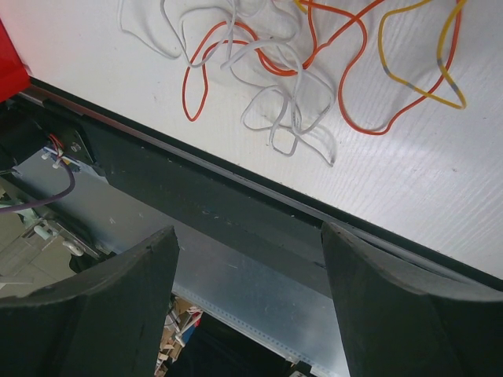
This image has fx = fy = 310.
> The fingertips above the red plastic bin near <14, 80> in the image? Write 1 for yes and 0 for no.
0.
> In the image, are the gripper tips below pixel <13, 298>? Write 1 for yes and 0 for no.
0.
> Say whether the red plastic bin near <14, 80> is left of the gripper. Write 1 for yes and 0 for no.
1
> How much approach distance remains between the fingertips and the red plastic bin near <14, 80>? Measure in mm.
238 millimetres.
